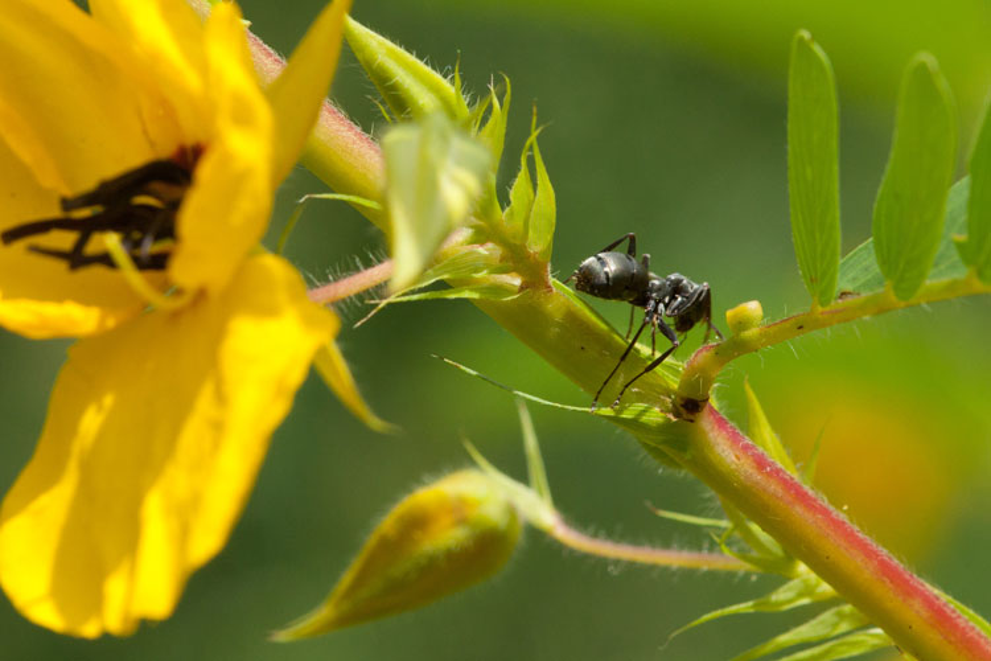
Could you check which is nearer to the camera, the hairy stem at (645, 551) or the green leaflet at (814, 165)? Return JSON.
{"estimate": "green leaflet"}
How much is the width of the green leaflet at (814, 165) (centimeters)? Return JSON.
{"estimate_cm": 0.2}
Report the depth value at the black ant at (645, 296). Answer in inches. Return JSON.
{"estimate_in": 4.0}
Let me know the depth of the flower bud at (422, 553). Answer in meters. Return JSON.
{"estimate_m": 0.101}
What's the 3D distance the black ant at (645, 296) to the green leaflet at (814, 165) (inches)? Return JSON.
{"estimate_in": 0.9}
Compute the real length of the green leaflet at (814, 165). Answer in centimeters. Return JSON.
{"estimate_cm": 1.1}
